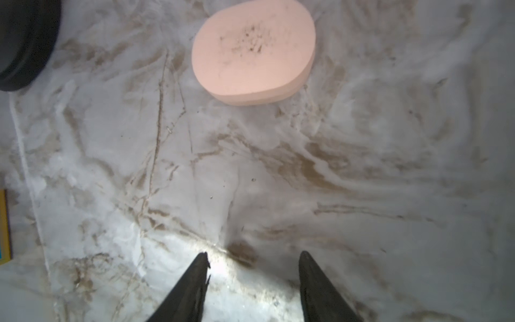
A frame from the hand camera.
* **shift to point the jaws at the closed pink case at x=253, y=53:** Right: 0.1 centimeters / up: 9.1 centimeters.
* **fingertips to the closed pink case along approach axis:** 3.1 centimeters.
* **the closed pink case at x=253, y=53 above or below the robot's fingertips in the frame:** Above.
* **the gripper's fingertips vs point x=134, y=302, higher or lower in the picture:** Higher.
